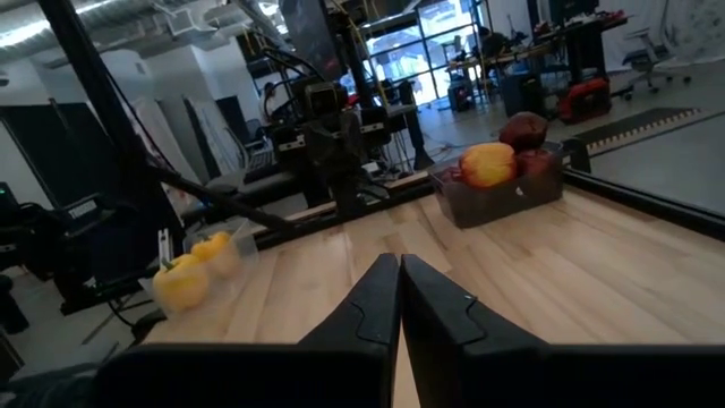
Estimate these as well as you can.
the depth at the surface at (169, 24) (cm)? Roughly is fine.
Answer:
The surface at (169, 24) sits about 463 cm away.
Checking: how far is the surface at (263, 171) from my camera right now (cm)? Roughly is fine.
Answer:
I'd say 121 cm.
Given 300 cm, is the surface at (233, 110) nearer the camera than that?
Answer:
no
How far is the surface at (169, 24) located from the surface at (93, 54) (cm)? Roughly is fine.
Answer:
Best guess: 490 cm.
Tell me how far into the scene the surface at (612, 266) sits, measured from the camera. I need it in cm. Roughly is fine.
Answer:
Around 39 cm.
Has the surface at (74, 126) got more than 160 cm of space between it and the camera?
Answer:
yes
